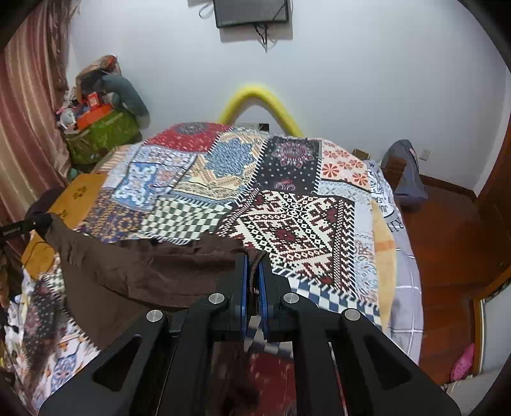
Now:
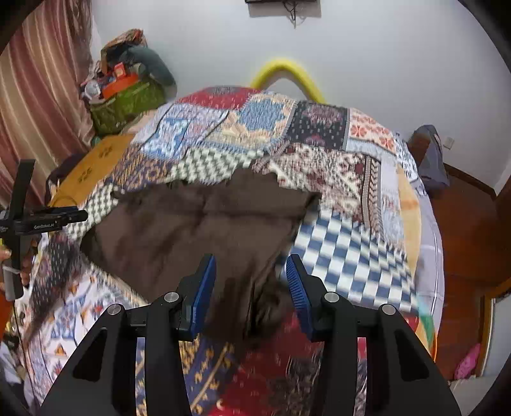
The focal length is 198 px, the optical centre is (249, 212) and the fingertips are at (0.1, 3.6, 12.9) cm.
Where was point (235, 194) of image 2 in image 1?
[199, 264]
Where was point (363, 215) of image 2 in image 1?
[334, 271]
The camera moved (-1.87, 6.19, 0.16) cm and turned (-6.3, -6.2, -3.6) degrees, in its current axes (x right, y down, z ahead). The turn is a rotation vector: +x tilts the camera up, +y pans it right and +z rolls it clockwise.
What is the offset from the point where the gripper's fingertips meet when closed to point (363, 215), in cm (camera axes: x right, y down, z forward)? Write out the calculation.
Same point in image 1: (334, 271)
Lens distortion: too large to triangulate
Depth ≈ 25.3 cm
Right of the camera ≈ 16.7 cm
Down from the camera ≈ 0.4 cm
From the fingertips = (right, down, depth) − fingertips = (16.7, 0.4, 25.3) − (0.1, 3.6, 12.9) = (16.6, -3.2, 12.4) cm
Between the fingers? no
